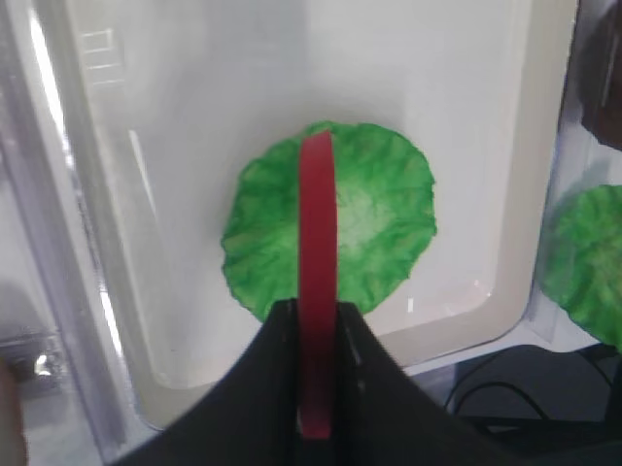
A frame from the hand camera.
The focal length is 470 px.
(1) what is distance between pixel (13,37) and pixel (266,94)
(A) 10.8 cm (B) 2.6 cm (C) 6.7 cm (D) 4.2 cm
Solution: (A) 10.8 cm
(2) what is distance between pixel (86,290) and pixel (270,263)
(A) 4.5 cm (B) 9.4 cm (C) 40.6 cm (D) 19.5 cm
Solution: (B) 9.4 cm
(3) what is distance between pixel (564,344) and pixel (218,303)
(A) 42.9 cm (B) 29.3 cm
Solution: (B) 29.3 cm
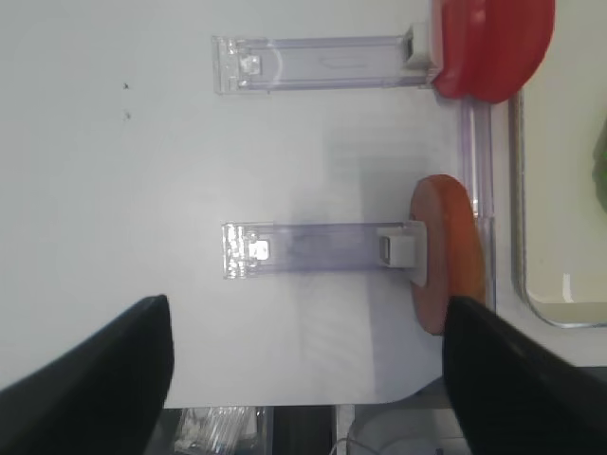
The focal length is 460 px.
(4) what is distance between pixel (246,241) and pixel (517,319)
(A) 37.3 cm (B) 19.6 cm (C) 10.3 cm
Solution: (B) 19.6 cm
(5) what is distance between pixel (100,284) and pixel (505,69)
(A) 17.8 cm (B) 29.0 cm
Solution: (B) 29.0 cm
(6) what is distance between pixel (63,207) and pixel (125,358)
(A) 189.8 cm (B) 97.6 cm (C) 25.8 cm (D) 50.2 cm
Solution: (C) 25.8 cm
